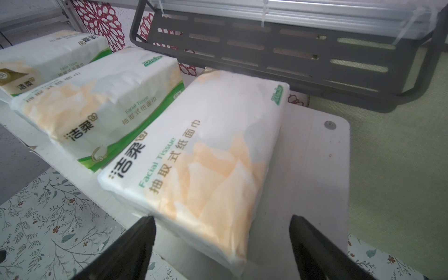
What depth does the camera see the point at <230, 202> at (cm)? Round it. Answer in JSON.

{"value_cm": 7}

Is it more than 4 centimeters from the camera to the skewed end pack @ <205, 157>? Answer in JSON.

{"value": true}

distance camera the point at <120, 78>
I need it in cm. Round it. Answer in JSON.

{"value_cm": 15}

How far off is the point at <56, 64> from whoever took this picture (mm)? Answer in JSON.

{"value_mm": 207}

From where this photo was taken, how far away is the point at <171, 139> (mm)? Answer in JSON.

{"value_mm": 98}

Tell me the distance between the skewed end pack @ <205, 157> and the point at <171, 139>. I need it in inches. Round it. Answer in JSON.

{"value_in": 1}

